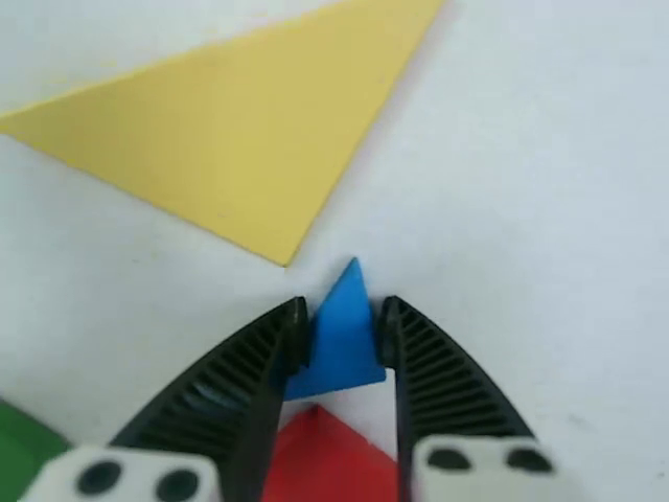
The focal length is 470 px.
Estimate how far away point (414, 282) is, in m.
0.115
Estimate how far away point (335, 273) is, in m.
0.115
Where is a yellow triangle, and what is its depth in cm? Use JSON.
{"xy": [235, 135], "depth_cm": 10.1}
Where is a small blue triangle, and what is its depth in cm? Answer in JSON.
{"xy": [345, 363], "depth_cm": 12.2}
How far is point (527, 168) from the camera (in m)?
0.101
